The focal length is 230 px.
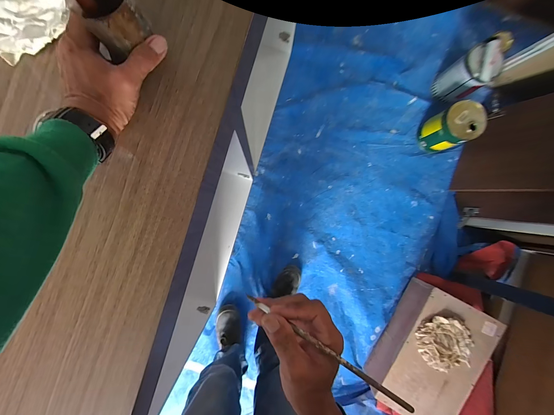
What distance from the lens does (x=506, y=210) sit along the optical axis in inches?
34.58

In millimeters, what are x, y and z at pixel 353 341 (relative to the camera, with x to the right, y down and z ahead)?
(356, 625, 1090)

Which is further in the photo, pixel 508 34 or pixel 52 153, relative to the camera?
pixel 508 34

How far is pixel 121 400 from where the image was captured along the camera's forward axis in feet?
0.988

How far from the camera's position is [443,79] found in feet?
3.484

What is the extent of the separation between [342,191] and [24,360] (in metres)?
1.051

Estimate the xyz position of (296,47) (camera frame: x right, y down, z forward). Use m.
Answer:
(0.089, -0.727, 1.056)

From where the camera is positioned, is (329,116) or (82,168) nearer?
(82,168)

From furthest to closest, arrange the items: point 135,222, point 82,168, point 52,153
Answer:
point 135,222, point 82,168, point 52,153

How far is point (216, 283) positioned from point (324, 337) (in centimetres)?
88.7

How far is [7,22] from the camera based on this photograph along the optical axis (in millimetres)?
292

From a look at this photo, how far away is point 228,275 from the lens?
1070 mm

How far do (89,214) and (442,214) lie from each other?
1.338 m

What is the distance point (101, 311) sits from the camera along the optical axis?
304mm

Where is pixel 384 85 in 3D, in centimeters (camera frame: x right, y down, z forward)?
(50.9, -57.8, 110.8)

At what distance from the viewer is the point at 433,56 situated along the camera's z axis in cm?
110.5

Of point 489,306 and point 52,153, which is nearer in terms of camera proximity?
point 52,153

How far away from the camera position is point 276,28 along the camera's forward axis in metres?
0.949

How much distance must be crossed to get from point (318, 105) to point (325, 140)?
169 millimetres

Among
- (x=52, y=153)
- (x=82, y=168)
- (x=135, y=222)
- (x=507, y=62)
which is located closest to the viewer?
(x=52, y=153)

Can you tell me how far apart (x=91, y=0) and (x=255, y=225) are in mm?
897

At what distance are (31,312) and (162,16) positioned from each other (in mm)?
422

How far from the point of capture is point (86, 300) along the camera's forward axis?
0.994 ft
